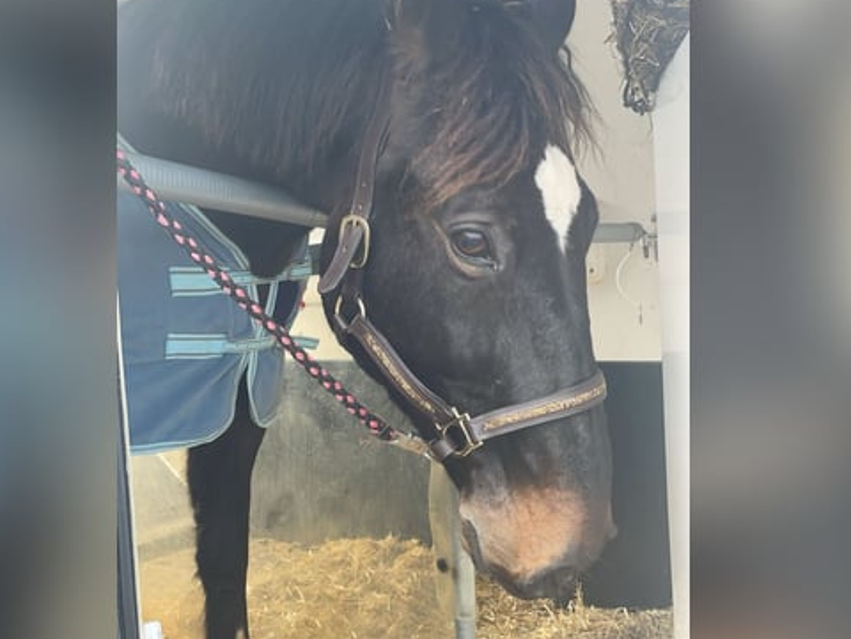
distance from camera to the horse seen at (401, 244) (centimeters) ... 169
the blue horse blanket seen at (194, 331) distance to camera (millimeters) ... 1586
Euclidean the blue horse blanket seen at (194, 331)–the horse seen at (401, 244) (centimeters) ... 42
